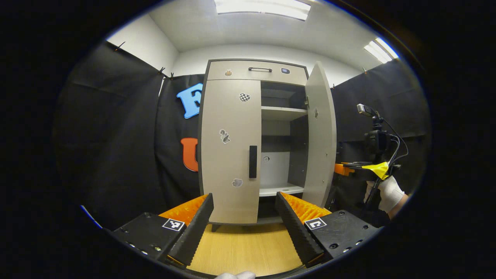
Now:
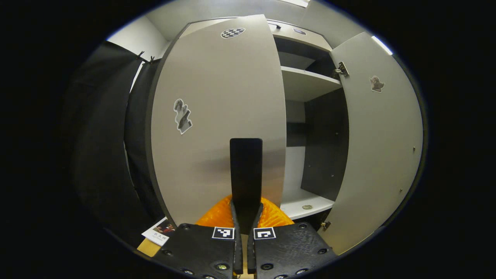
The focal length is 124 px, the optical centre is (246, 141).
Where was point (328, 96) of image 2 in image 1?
[301, 119]
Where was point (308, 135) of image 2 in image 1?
[291, 144]
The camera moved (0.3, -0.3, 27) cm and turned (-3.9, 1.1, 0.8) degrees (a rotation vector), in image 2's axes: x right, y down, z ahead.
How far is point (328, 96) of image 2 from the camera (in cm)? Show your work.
Same point in image 1: (301, 119)
Lens distortion: too large to triangulate
Depth ~ 31.7 cm
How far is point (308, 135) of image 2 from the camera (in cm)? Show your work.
Same point in image 1: (291, 144)
Lens distortion: too large to triangulate
Depth ~ 47.5 cm
